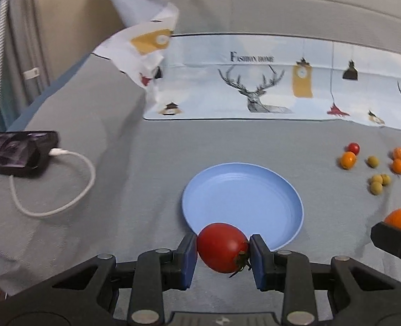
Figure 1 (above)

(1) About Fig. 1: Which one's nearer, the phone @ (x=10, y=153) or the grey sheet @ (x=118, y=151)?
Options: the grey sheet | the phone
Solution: the phone
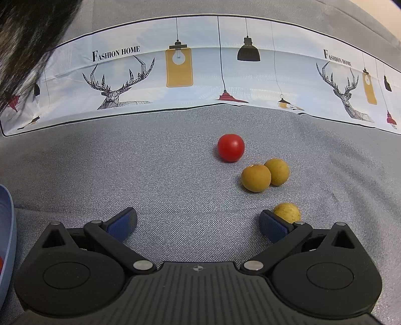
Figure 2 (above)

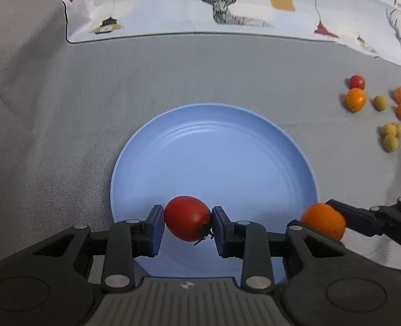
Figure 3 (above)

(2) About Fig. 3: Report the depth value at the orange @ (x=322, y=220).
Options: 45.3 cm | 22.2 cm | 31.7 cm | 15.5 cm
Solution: 15.5 cm
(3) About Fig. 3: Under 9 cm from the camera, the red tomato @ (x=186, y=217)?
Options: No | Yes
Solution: No
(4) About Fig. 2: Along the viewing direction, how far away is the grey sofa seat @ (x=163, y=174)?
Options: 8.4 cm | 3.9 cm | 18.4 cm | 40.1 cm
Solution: 18.4 cm
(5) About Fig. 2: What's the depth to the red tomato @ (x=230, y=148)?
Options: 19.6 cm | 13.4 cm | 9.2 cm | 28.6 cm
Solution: 19.6 cm
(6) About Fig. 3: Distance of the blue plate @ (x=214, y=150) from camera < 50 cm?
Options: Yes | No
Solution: Yes
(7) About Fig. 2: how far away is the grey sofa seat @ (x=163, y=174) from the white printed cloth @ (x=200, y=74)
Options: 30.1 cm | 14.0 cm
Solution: 30.1 cm
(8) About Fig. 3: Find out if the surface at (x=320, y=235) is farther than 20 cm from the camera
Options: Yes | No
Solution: No
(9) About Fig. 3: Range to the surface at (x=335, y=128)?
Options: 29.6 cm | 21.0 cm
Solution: 29.6 cm
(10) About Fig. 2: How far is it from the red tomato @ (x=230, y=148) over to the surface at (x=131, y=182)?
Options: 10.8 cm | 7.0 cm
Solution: 10.8 cm
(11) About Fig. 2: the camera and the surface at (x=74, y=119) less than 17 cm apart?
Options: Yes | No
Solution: No
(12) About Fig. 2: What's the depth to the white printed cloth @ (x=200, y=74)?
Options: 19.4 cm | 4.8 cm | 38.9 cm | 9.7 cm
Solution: 38.9 cm
